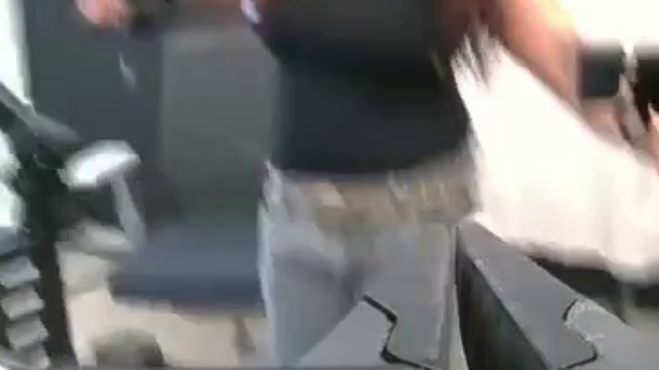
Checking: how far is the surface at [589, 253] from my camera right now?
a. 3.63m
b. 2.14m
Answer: b
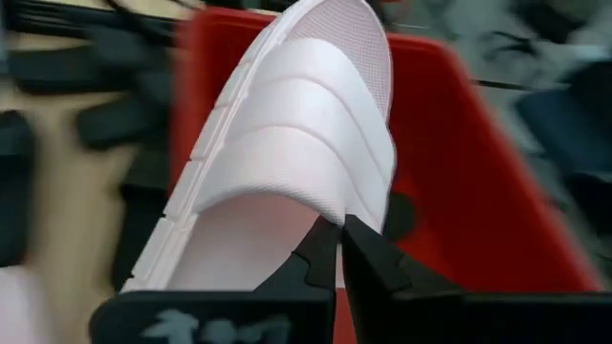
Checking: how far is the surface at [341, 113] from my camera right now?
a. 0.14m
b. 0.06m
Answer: a
